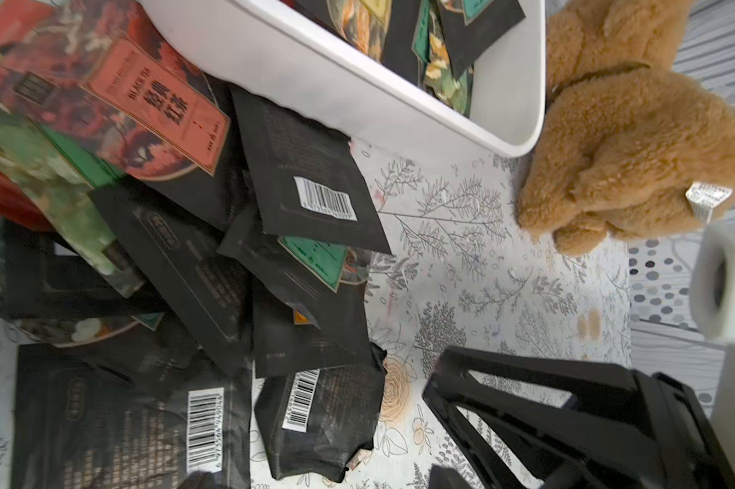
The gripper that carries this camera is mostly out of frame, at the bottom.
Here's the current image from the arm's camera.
<question>remaining gripper advance to the dark sachet at column 110, row 445? Measure in centimetres.</question>
<answer>Ignoring sideways offset, the dark sachet at column 110, row 445 is ahead of the fingertips along the tool axis by 3.4 centimetres.</answer>
<question>Which way, and how far, should the hand shift sideways to be centered on the dark sachet at column 110, row 445? Measure in centimetres.</question>
<answer>Measured sideways from the fingers, the position of the dark sachet at column 110, row 445 is 8.2 centimetres to the left.</answer>
